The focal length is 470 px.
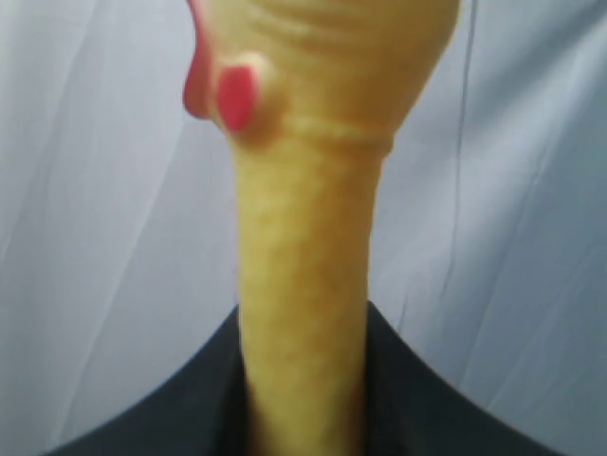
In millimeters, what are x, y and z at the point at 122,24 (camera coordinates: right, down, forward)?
(-165, -168, 434)

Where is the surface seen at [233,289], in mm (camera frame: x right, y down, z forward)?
(-68, 81, 461)

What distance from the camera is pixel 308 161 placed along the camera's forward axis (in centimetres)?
7.5

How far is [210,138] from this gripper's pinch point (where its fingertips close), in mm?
355

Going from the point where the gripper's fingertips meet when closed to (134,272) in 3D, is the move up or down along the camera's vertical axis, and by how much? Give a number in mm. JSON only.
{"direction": "down", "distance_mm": 30}

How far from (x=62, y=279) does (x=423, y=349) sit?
1.226ft

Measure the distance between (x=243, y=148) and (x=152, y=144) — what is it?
38.9 centimetres

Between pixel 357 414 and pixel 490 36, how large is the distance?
1.675 ft

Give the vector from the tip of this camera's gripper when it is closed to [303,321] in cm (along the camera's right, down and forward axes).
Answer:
(-0.2, -1.3, -4.1)

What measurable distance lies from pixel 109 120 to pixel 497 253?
42.4 centimetres

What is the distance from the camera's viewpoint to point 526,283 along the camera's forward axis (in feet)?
1.726

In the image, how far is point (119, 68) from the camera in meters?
0.435

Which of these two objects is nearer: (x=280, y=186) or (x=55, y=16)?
(x=280, y=186)

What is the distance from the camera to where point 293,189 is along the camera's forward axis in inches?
2.97

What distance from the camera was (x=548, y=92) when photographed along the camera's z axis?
51.8cm

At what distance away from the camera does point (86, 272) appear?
0.443 metres

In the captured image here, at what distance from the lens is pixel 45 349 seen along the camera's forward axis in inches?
17.58

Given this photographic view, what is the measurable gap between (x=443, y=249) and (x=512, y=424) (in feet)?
0.717

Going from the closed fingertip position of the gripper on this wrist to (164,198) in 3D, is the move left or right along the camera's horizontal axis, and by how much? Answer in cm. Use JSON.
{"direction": "left", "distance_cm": 13.3}

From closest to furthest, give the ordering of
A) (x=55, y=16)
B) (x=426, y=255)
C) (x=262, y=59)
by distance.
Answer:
(x=262, y=59)
(x=55, y=16)
(x=426, y=255)

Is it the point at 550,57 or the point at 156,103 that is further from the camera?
the point at 550,57

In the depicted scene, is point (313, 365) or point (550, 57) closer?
point (313, 365)

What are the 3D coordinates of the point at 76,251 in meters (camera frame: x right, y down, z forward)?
(-0.211, 0.041, 0.440)

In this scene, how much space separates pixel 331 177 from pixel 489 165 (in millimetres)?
482

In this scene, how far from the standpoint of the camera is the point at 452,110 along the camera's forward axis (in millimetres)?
502

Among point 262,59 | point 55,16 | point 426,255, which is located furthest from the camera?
point 426,255

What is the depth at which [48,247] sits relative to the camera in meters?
0.439
